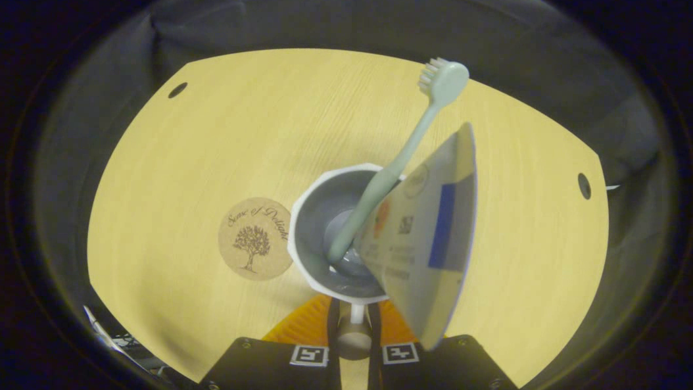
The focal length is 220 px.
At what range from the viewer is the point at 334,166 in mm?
222

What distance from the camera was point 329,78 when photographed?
27.0 centimetres

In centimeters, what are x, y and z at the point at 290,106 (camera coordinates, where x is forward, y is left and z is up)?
(25.4, 7.6, 13.5)

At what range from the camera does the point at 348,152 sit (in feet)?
0.74

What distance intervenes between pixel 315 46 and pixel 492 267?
0.54m

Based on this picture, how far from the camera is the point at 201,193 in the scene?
22.1 cm

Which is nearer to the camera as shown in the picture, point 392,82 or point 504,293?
point 504,293

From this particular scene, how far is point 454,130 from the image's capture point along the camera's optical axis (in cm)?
22.9

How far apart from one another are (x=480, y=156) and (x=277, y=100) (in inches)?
11.07

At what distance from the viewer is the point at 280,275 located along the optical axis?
0.19 meters

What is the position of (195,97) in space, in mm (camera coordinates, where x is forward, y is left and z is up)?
(286, 293, 218)

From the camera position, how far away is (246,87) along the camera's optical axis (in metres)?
0.28

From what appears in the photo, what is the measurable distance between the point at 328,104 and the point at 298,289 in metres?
0.25

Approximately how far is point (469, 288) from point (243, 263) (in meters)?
0.23

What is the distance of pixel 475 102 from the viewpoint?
0.799 feet

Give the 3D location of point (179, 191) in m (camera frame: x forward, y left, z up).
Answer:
(0.224, 0.231, 0.008)

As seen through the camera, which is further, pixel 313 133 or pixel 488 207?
pixel 313 133

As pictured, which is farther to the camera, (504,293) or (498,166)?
(498,166)

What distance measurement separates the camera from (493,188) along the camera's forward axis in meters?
0.20

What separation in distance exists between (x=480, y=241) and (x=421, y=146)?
0.439 feet

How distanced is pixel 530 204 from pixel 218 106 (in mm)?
479
